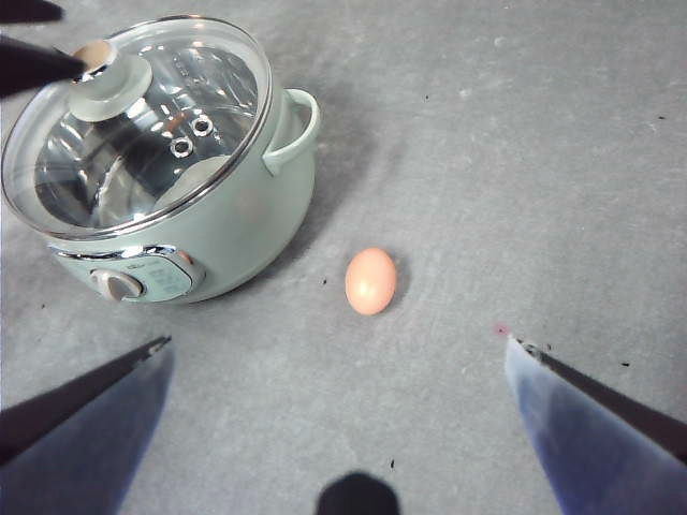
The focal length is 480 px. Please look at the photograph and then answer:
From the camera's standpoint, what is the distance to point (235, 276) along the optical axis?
16.31 inches

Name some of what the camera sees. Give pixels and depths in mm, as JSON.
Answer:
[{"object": "pot", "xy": [215, 231], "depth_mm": 369}, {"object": "egg", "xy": [369, 281], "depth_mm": 391}]

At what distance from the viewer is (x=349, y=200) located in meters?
0.477

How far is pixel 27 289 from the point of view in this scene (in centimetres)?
51.0

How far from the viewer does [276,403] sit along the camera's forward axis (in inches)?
15.56

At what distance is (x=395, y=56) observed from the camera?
1.838 feet

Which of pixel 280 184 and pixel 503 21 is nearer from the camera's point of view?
pixel 280 184

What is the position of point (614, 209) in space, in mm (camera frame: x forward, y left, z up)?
(411, -222, 39)

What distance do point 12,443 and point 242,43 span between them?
39.5 cm

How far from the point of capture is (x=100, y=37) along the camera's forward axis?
71.6 centimetres

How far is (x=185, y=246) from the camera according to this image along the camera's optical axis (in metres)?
0.365

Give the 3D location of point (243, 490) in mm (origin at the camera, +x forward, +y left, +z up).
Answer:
(369, 83, -178)

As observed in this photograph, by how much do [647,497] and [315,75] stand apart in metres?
0.563

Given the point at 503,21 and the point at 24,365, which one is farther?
the point at 503,21

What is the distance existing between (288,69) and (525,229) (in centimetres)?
34.9

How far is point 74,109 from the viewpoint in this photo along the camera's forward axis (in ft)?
1.235

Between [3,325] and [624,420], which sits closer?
[624,420]

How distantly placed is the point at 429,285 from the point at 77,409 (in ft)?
1.149
